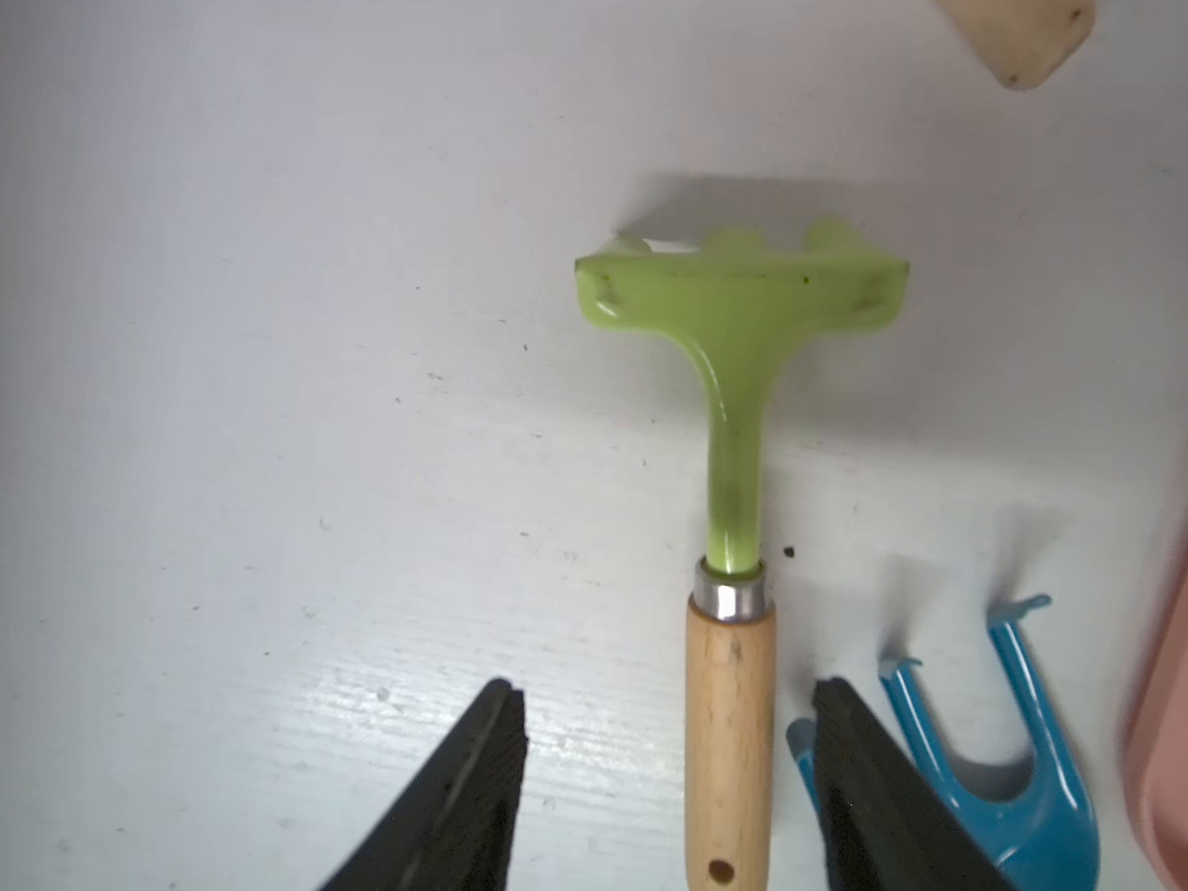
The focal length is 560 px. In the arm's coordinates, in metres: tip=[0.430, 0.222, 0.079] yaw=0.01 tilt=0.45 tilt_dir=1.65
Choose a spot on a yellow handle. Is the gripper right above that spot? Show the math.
Yellow handle: at (728, 647)
Spot straight below the gripper: (668, 576)
Error right in the image ≈ 0.015 m
Error up in the image ≈ -0.007 m
Image right, in the arm's axes = (cos(yaw), sin(yaw)) = (cos(0.01), sin(0.01)) = (1.000, 0.010)
Image up, in the arm's axes = (-sin(yaw), cos(yaw)) = (-0.010, 1.000)
Move = error right · image right + error up · image up = 0.015 · (1.000, 0.010) + (-0.007) · (-0.010, 1.000) = (0.015, -0.007) m
New position = tip + move = (0.430, 0.222) + (0.015, -0.007) = (0.445, 0.215) m
Distance to move = √(0.015² + (-0.007)²) = 0.017 m
Lined up (within 0.02 m)? 0.017 < 0.02, so yes
